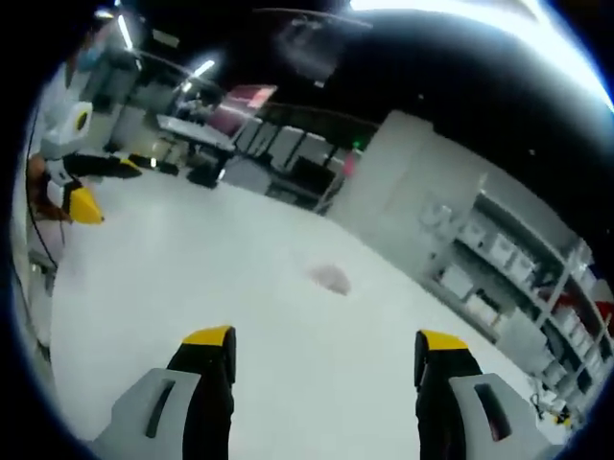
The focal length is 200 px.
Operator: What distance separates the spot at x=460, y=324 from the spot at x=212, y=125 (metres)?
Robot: 1.387
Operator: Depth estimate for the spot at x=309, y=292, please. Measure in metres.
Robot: 0.345
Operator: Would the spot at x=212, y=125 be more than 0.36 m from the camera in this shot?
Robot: Yes
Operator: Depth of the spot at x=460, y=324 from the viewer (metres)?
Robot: 0.726
